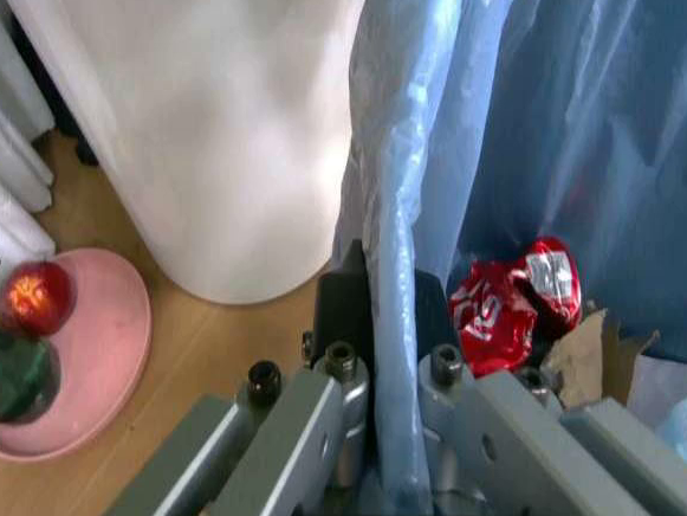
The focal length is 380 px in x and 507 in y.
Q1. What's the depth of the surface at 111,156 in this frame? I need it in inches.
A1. 14.4

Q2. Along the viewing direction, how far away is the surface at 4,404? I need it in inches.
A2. 15.9

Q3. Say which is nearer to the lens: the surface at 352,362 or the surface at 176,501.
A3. surface at 176,501

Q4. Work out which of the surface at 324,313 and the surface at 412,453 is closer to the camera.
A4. surface at 412,453

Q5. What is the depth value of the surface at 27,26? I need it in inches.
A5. 11.5

